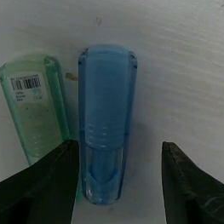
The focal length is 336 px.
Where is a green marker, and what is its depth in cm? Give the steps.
Pixel: (33, 104)
Edge pixels: (12, 116), (65, 97)
Apparent size = sqrt((65 - 12)^2 + (116 - 97)^2) = 56 px
Real size: about 2.6 cm
Depth = focal length * real size / apparent size = 336 * 2.6 / 56 = 15.6 cm
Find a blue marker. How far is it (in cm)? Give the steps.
Pixel: (107, 116)
Edge pixels: (79, 125), (129, 125)
Apparent size = 129 - 79 = 50 px
Real size: about 2.4 cm
Depth = focal length * real size / apparent size = 336 * 2.4 / 50 = 16.1 cm
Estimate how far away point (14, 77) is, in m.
0.15
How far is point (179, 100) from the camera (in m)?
0.17
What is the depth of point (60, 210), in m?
0.12
